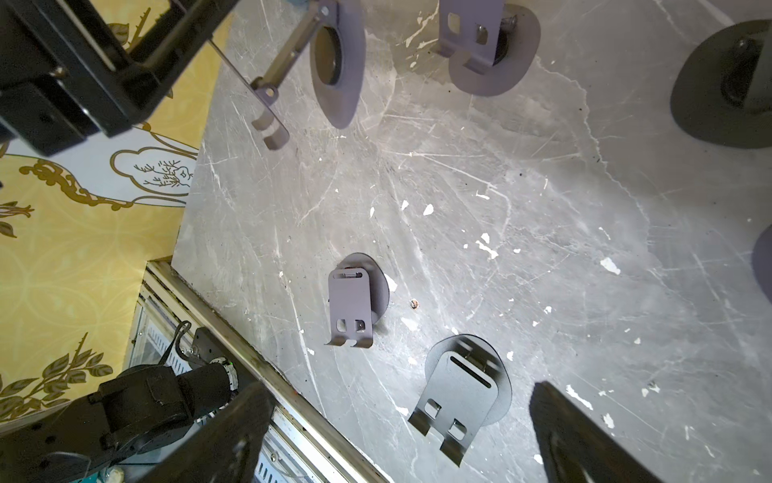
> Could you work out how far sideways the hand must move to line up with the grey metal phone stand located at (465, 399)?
Centering the tool tip on the grey metal phone stand located at (465, 399) calls for a sideways translation of 6.6 centimetres right.
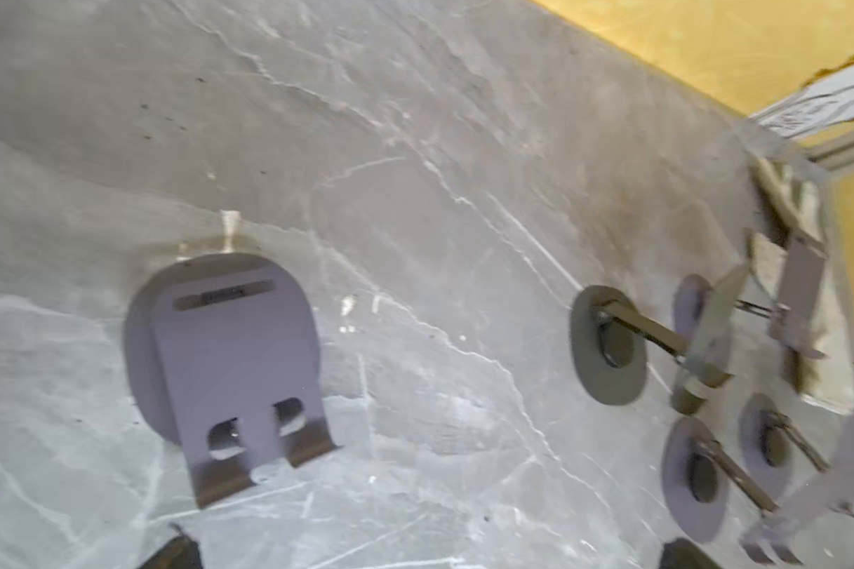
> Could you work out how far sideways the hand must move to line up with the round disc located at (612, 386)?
Centering the tool tip on the round disc located at (612, 386) calls for a sideways translation of 13.8 centimetres right.
